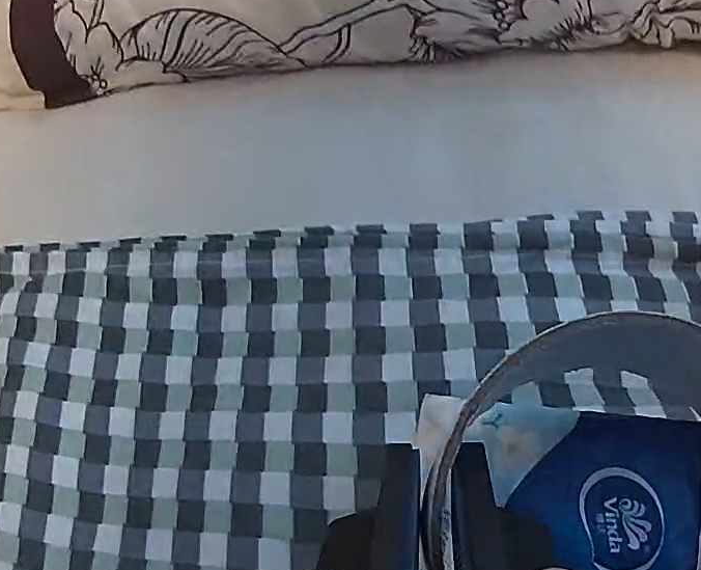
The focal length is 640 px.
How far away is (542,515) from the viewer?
0.443 feet

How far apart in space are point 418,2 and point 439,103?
1.78 inches

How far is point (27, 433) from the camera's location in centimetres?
19.2

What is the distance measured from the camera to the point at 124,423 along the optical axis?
19.3 centimetres

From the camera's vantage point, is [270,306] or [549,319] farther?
[270,306]

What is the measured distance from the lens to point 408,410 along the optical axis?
180mm

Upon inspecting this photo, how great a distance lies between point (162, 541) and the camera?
169 mm

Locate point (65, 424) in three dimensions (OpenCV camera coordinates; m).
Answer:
(-0.095, 0.045, 0.194)

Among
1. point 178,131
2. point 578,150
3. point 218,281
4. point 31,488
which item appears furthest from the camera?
point 178,131

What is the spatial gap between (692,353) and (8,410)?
207mm

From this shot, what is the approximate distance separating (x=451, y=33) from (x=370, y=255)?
0.389 feet

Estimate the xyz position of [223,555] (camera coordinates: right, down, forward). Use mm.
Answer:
(-37, 74, 164)

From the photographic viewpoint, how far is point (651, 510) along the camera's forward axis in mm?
132

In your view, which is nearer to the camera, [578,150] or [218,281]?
[218,281]

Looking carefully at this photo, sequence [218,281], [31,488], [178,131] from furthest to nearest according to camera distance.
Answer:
[178,131] > [218,281] > [31,488]

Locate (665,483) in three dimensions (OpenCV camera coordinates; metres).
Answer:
(0.075, 0.048, 0.135)

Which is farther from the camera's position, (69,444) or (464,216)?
(464,216)

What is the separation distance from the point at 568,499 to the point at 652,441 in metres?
0.027

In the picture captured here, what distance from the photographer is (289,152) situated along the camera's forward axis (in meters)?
0.259

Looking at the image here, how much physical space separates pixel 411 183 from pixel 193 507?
14.0 centimetres

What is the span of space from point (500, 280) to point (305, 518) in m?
0.095

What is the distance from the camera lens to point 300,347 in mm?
199

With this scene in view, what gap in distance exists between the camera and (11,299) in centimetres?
22.2
